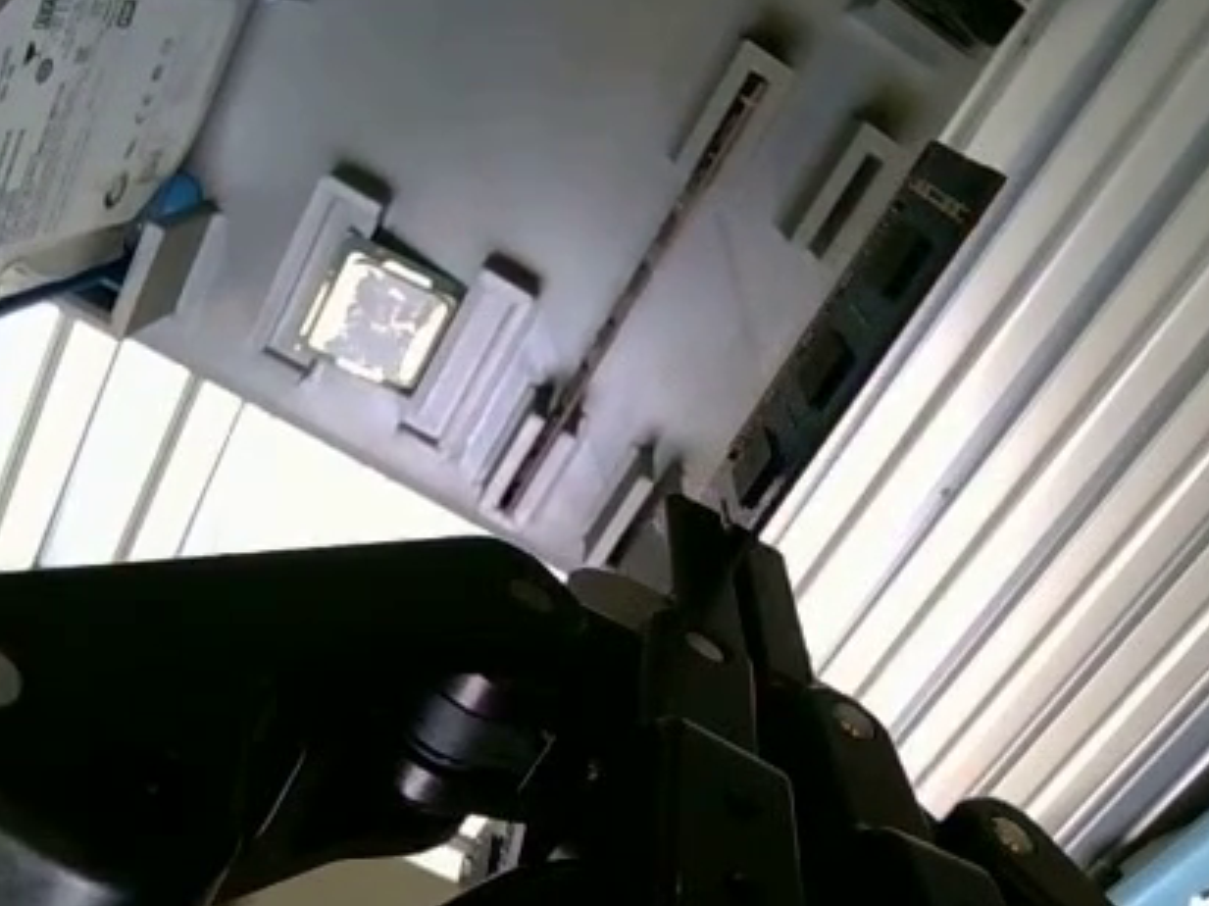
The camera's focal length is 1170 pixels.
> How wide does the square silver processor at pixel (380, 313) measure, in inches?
That'd be about 1.3 inches.
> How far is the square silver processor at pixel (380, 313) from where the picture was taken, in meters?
The camera is 0.324 meters from the square silver processor at pixel (380, 313).
